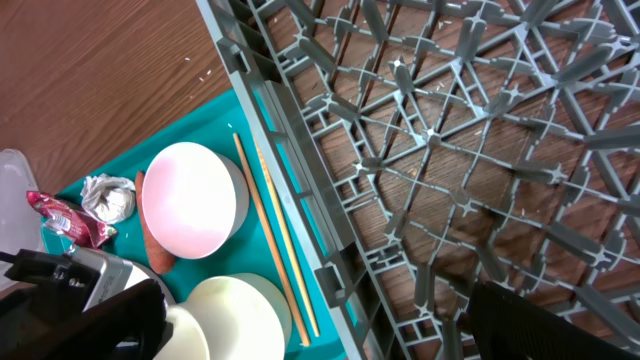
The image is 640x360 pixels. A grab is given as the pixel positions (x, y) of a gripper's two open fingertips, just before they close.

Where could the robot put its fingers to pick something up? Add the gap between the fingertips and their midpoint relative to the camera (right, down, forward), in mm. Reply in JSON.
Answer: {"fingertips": [[410, 312], [436, 273]], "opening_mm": 38, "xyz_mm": [80, 86, 243]}

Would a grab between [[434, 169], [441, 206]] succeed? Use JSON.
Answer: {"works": false, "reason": "misses"}

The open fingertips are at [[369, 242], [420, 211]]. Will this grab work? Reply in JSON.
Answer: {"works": false, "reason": "blocked"}

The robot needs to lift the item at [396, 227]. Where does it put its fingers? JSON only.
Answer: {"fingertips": [[382, 240], [410, 219]]}

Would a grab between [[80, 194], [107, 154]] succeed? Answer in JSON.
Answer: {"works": false, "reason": "slips"}

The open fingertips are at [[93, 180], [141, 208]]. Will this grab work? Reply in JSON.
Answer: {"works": false, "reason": "slips"}

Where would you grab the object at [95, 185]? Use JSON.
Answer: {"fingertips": [[102, 228], [116, 163]]}

